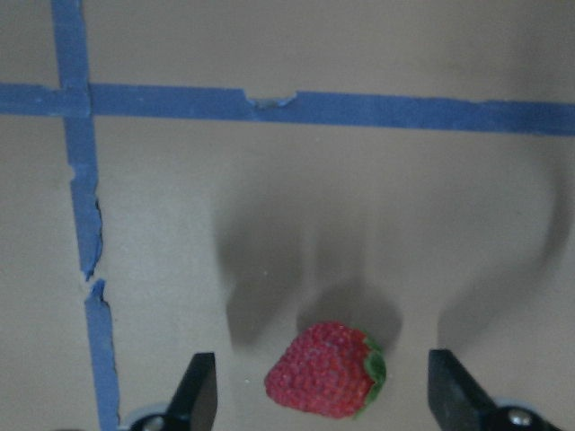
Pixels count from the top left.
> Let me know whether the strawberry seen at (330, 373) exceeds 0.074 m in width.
no
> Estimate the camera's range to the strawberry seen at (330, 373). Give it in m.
roughly 0.135 m
